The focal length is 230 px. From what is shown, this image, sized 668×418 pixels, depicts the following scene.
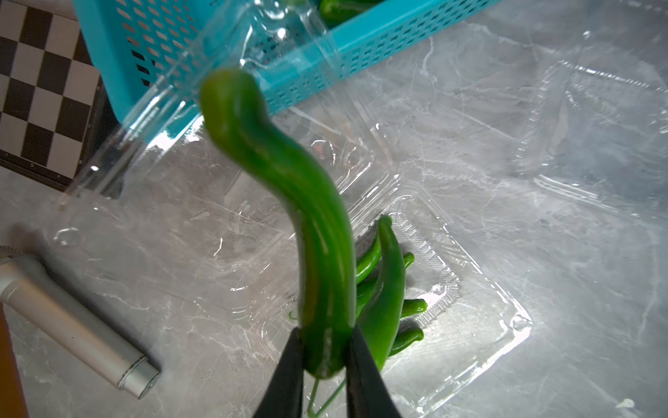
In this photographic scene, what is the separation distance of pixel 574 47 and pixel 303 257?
0.294 meters

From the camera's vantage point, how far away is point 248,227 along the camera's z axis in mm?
245

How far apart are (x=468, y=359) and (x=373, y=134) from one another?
21.6cm

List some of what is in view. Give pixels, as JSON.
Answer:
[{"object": "open clear container", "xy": [506, 326]}]

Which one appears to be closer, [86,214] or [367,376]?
[367,376]

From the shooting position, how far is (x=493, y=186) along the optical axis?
0.212m

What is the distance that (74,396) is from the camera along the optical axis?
0.277 meters

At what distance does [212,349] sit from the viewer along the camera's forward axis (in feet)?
0.825

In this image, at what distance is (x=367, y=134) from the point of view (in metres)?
0.228

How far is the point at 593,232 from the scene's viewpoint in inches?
7.92

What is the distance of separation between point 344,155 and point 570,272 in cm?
22.2

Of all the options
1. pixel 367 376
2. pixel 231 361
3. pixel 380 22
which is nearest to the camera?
pixel 367 376

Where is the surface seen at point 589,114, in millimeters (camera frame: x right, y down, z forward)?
(227, -74, 201)

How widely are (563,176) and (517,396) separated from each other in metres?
0.188

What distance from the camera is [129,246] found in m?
0.265

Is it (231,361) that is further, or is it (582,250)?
(231,361)

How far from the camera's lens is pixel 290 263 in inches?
9.41

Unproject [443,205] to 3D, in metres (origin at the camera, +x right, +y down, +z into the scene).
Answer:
(0.108, 0.000, 0.218)
